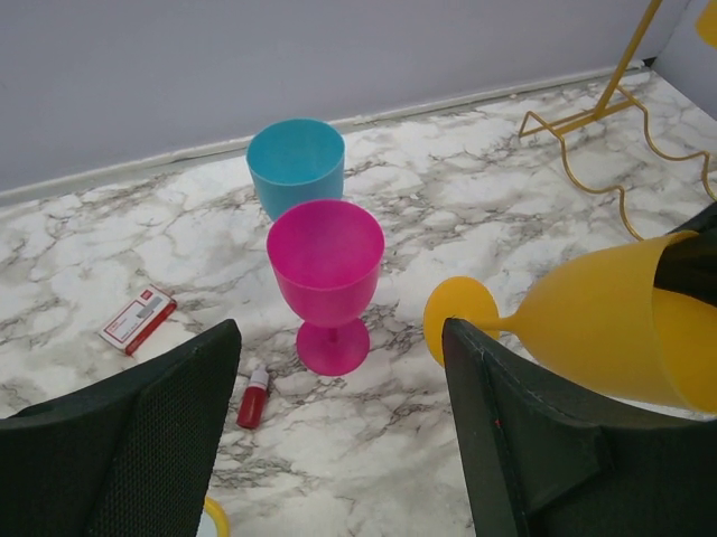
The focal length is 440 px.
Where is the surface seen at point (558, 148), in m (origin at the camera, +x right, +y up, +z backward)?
(0.281, 0.181, -0.627)

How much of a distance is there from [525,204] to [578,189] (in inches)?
3.26

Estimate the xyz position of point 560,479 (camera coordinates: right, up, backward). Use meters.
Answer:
(0.030, -0.031, -0.065)

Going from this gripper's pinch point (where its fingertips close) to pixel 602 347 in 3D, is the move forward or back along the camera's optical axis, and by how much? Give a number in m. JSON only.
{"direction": "forward", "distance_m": 0.049}

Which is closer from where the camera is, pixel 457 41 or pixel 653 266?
pixel 653 266

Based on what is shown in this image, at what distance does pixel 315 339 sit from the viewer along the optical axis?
446 mm

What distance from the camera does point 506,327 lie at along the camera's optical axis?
277 mm

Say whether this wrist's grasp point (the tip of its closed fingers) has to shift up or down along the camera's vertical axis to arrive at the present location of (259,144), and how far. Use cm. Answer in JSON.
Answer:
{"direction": "up", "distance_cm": 13.0}

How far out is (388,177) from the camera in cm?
58.4

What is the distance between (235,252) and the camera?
509 millimetres

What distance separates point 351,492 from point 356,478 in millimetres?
12

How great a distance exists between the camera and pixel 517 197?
0.570 meters

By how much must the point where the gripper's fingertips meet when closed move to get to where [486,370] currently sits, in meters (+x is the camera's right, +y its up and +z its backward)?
(0.036, -0.004, 0.048)

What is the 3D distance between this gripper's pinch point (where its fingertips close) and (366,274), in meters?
0.151

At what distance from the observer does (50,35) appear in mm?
450

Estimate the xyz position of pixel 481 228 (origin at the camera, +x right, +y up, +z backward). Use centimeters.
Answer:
(14.5, 5.6, -53.8)

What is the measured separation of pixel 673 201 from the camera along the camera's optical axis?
574mm

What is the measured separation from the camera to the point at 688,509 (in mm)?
45

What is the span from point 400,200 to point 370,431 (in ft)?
0.950

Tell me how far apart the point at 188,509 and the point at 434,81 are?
674 millimetres

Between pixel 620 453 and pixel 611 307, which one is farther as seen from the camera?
pixel 611 307

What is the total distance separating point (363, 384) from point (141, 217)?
34.1cm

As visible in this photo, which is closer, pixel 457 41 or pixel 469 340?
pixel 469 340

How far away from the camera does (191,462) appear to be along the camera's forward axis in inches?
4.11

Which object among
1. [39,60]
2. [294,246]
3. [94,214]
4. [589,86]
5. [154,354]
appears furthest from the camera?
[589,86]

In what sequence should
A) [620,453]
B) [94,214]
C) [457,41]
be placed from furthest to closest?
[457,41], [94,214], [620,453]

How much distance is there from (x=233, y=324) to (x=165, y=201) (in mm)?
468
